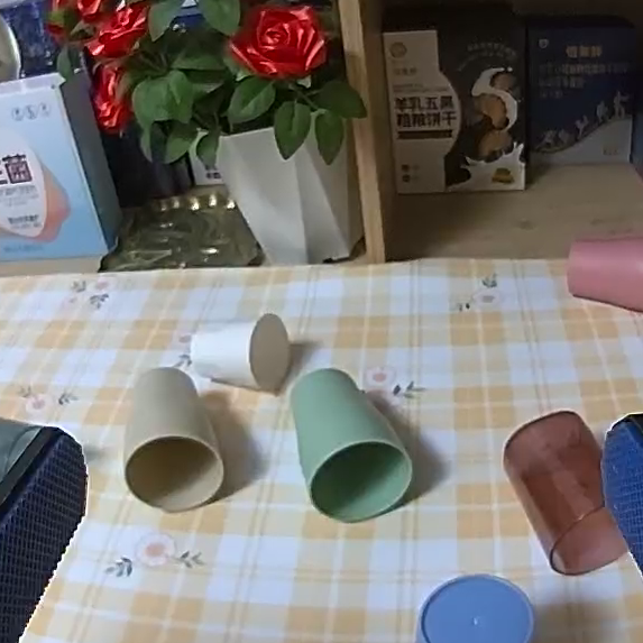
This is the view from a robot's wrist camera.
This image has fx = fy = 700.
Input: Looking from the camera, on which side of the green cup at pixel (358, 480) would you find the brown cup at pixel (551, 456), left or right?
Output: right
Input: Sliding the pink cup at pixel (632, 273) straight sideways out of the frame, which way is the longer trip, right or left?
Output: left
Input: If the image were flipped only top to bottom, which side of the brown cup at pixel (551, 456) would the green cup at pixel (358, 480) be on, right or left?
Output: left
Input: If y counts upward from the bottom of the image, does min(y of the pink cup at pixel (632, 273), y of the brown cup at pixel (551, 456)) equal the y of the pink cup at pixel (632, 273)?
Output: no
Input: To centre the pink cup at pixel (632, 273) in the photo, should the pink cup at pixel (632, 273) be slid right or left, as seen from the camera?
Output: left
